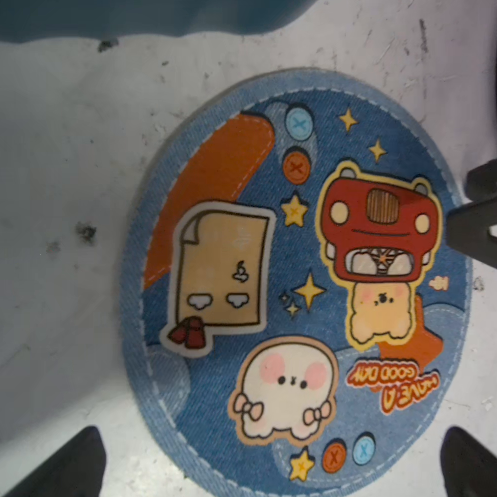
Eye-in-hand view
Please report the left/right offset of the red-car bear at pixel x=380, y=230 from the gripper. I need it in centimetres. Right: 4.9 cm
distance camera the red-car bear at pixel x=380, y=230
I need it in centimetres. 16.3 cm
